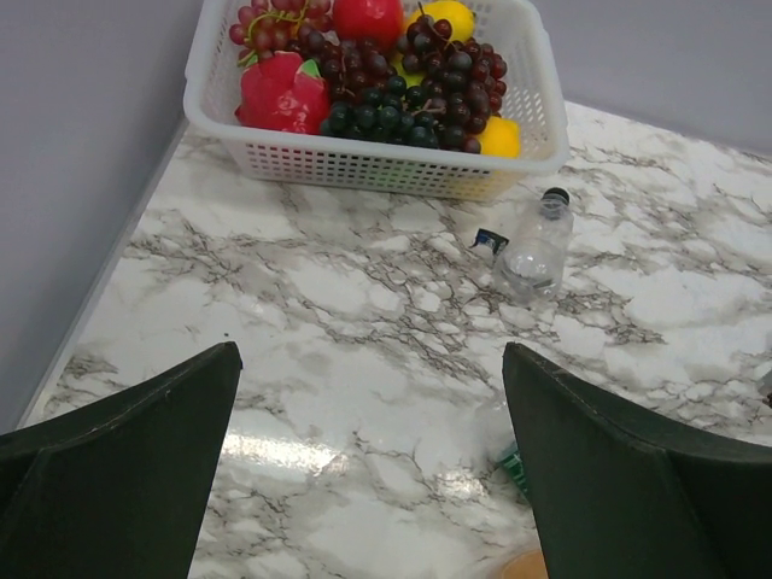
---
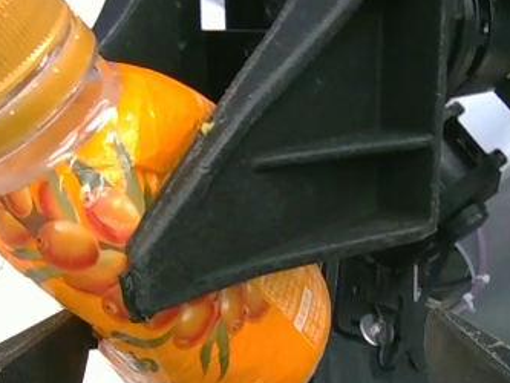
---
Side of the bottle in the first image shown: right.
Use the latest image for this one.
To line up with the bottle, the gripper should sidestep left.
